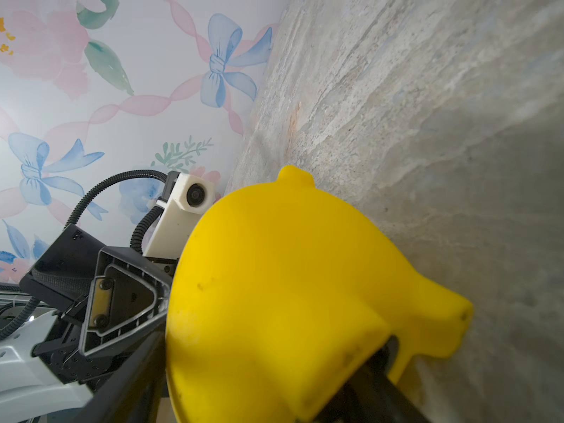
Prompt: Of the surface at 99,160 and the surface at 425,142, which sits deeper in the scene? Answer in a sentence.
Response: The surface at 99,160 is further.

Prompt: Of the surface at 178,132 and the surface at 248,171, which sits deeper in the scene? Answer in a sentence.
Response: The surface at 178,132 is further.

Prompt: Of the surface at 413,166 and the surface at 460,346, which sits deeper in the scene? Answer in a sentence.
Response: The surface at 413,166 is further.

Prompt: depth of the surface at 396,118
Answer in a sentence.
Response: I'd estimate 14.4 cm.

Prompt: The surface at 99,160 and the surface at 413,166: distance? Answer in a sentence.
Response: That's roughly 52.8 cm.

